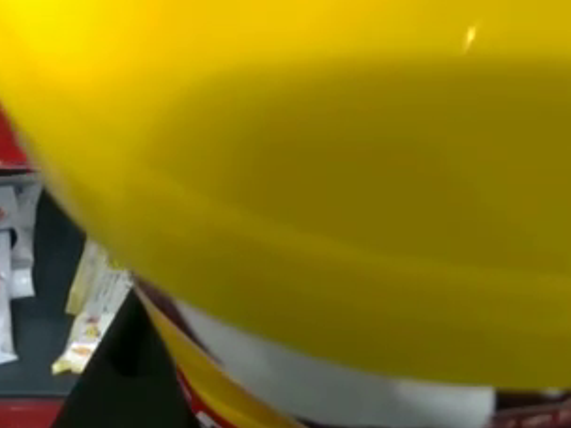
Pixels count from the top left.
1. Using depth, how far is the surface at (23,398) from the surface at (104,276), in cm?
14.9 centimetres
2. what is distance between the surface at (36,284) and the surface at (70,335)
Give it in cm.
8.1 centimetres
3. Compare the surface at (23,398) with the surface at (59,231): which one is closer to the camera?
The surface at (23,398)
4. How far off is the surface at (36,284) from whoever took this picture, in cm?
71.3 centimetres
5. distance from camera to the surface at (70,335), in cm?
67.7 centimetres
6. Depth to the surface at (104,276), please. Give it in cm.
69.7 centimetres
